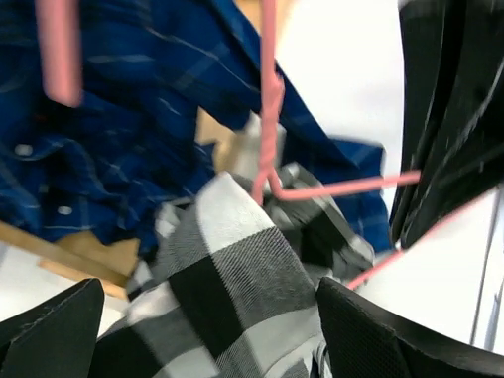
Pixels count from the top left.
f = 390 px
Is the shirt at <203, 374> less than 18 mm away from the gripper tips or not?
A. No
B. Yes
A

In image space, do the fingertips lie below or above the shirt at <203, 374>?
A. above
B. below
A

